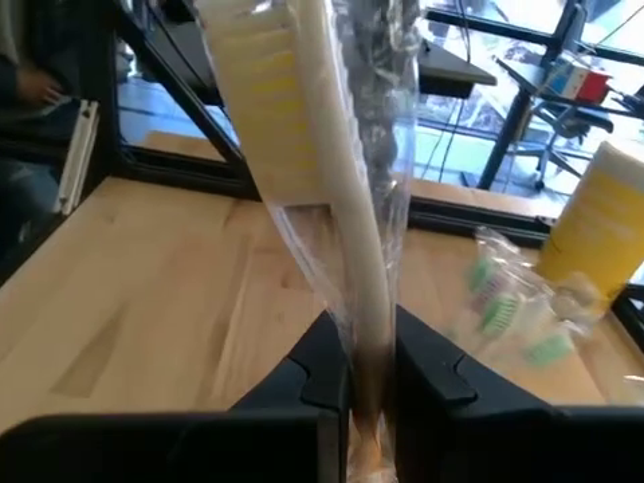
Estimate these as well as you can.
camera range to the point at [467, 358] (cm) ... 7.3
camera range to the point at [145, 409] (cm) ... 34.8
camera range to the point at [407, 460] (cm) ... 7.4
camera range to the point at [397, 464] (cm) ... 8.1
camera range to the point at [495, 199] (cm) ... 79.1
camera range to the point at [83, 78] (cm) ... 53.6
